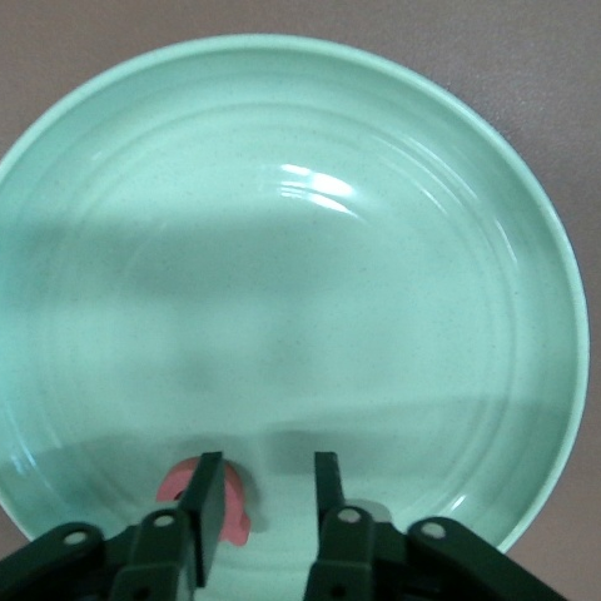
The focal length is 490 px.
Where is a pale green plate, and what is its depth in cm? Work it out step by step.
Location: (259, 249)
Edge pixels: (195, 42), (315, 541)
Span in the image = √((315 - 195)² + (541 - 42)²) = 513 px
Physical span ≈ 17.3 cm
Depth = focal length · physical span / span in the image = 490 · 17.3 / 513 = 16.5 cm
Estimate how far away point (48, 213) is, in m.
0.153
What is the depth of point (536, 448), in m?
0.153
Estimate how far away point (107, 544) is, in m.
0.114
